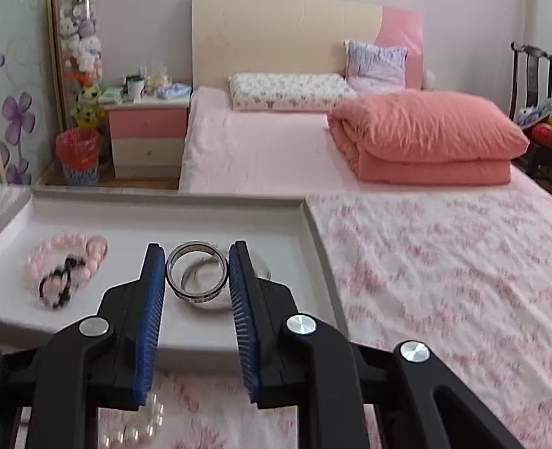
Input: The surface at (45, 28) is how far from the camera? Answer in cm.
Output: 165.9 cm.
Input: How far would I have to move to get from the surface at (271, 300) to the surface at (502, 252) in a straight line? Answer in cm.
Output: 41.2 cm.
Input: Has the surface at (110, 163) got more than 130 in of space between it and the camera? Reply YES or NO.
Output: NO.
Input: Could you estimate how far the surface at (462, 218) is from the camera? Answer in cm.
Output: 45.9 cm.
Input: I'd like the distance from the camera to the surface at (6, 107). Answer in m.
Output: 1.378 m.
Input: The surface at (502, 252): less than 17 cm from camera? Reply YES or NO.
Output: NO.
